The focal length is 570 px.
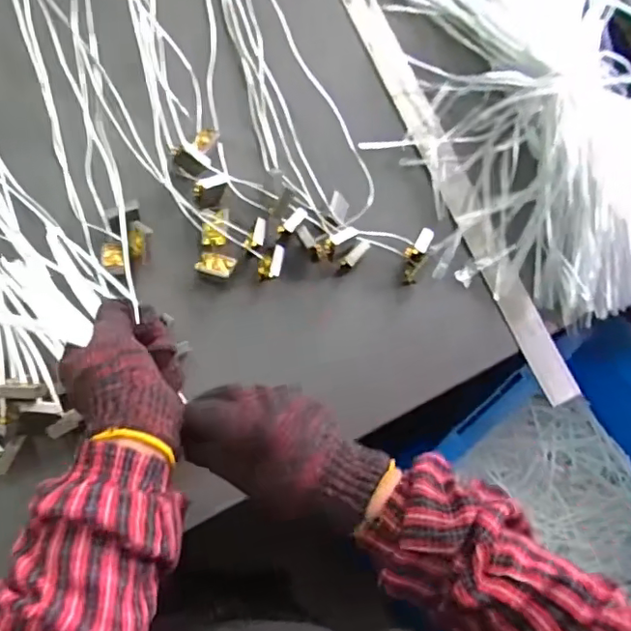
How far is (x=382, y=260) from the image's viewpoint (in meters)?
0.634

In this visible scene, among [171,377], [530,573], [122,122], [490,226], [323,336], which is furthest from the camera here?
[490,226]

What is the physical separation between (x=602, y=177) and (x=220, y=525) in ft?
1.837

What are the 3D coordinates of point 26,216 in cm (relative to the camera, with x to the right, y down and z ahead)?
(-28.6, -9.6, 54.0)

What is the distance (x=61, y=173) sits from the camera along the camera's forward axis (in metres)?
0.564

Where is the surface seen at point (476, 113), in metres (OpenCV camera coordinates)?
(0.175, -0.223, 0.693)

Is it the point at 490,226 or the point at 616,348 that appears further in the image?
the point at 616,348

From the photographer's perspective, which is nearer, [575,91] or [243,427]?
[243,427]

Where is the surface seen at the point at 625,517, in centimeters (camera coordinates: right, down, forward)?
(47.6, 31.9, 93.2)

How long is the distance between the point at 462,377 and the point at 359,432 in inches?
4.86

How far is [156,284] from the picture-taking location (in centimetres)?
56.4

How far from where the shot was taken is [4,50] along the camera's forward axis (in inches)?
22.99

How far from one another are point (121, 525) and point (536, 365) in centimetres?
48.6

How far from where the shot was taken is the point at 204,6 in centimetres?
66.3

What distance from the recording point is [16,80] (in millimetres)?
577

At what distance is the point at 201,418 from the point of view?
1.233 ft

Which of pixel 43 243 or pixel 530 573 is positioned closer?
pixel 530 573

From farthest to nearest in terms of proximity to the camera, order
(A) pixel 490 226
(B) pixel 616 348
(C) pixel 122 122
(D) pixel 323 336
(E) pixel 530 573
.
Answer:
(B) pixel 616 348 > (A) pixel 490 226 > (D) pixel 323 336 > (C) pixel 122 122 > (E) pixel 530 573

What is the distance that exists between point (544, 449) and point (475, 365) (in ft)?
1.168

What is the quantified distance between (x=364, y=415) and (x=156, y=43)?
43.3 cm

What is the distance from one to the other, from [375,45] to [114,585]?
25.22 inches

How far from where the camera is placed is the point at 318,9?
2.282 ft

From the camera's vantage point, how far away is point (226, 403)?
0.380 meters
